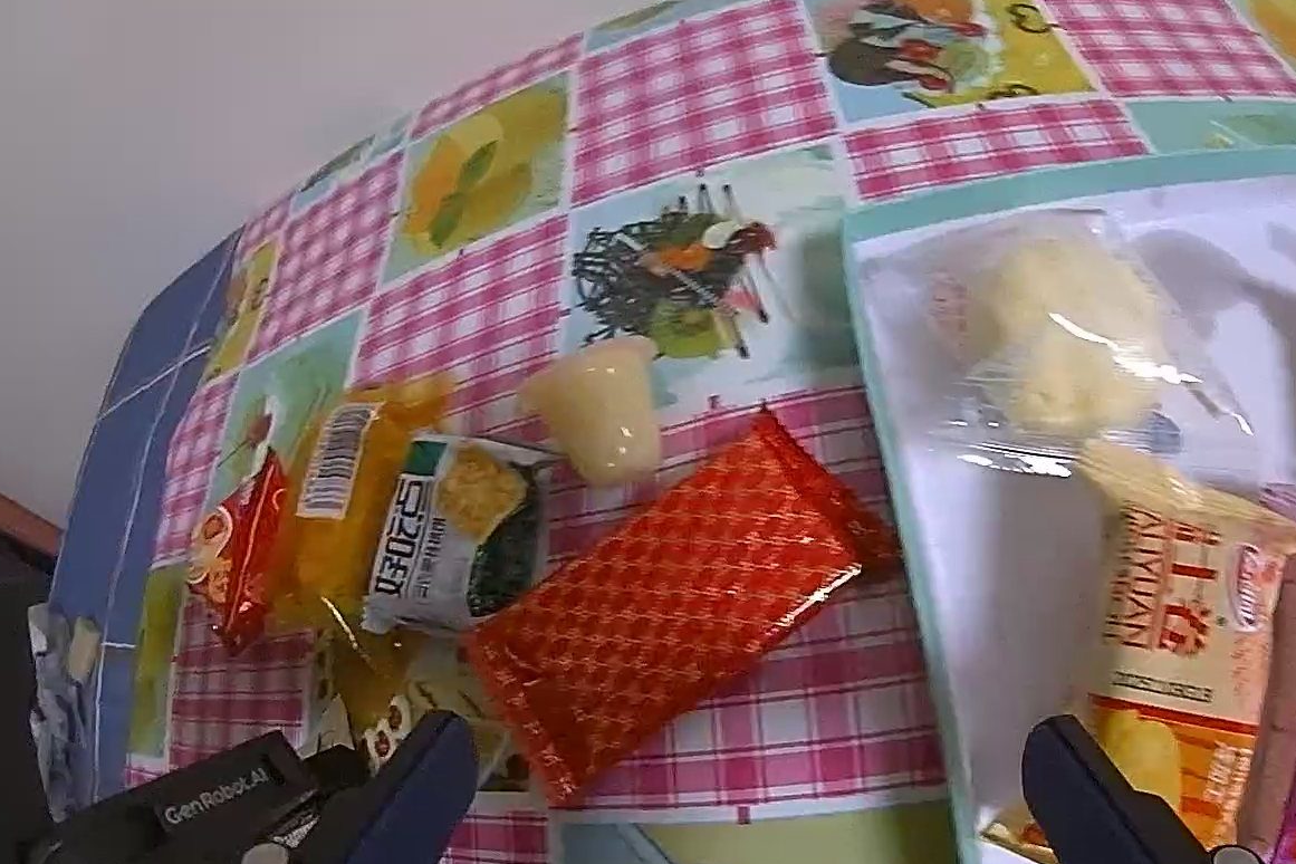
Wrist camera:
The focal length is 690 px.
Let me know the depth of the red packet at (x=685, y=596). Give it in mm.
185 millimetres
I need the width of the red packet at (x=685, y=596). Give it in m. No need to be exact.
0.05 metres
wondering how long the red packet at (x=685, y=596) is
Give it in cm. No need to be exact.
12 centimetres
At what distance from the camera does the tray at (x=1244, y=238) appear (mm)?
184 millimetres
